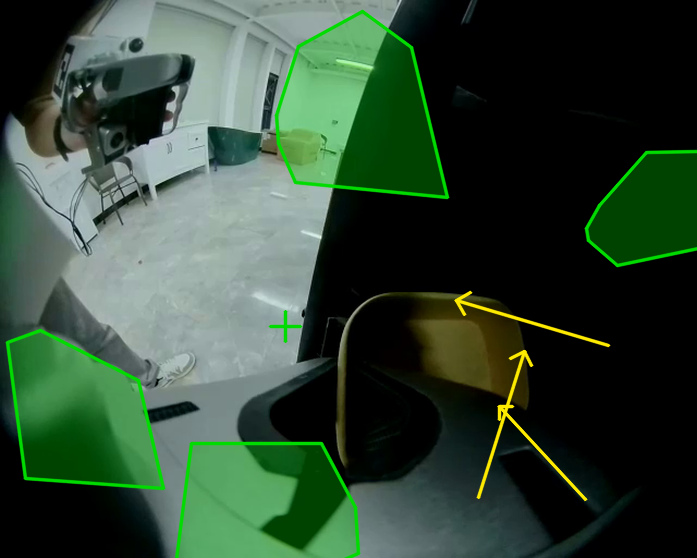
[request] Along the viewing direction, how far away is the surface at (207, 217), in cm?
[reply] 122.7 centimeters
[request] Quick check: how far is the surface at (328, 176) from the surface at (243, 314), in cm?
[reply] 318.4 centimeters
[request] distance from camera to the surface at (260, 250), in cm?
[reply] 116.0 centimeters
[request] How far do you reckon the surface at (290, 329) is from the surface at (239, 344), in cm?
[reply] 27.6 centimeters
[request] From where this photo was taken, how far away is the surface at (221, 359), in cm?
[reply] 61.5 centimeters
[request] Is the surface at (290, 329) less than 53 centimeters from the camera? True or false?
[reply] False
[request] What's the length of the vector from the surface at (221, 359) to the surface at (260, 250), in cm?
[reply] 81.0 centimeters
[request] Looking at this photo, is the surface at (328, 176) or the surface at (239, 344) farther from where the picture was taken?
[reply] The surface at (328, 176)
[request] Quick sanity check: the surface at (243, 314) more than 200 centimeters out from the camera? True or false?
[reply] False
